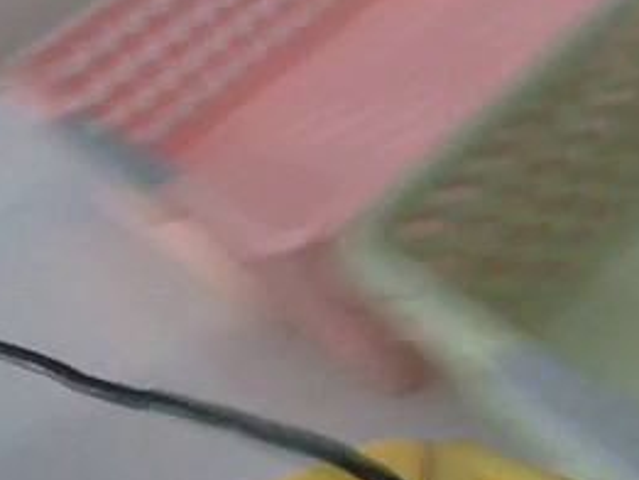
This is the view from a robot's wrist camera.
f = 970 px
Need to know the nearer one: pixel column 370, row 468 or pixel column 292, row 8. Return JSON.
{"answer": "pixel column 370, row 468"}
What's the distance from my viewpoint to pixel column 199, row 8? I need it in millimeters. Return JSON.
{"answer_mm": 428}
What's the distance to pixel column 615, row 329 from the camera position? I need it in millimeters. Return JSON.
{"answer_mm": 288}
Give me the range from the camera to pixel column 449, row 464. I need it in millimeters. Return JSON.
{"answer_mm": 86}
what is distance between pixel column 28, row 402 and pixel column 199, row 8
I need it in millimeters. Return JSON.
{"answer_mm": 179}
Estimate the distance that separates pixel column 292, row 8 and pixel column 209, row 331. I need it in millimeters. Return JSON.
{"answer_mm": 173}
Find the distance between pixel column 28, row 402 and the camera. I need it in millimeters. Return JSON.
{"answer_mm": 375}
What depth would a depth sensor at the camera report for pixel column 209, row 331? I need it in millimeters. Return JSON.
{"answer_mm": 364}
